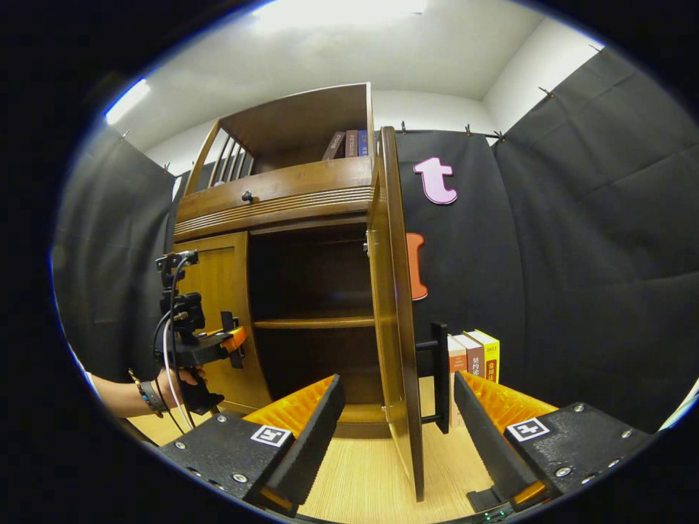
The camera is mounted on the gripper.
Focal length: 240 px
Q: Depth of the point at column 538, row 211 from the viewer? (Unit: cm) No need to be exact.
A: Depth: 73 centimeters.
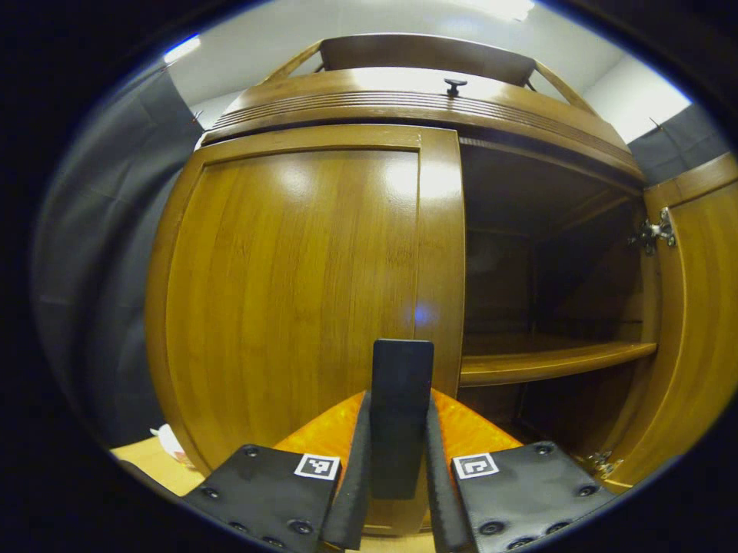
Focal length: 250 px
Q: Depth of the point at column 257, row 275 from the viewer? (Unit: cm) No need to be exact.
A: Depth: 16 centimeters.
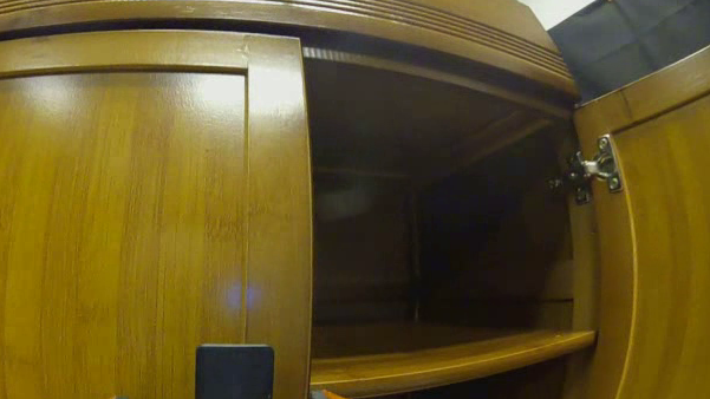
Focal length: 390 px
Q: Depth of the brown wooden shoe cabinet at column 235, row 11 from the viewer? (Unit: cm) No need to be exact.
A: Depth: 21 centimeters.
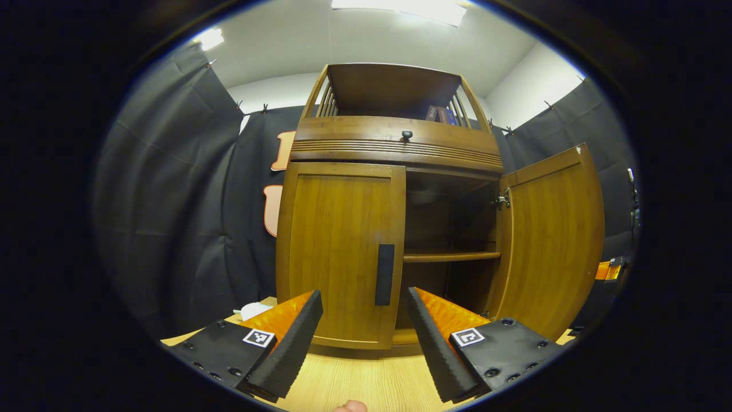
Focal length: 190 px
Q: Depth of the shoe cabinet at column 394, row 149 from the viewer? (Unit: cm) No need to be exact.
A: Depth: 41 centimeters.
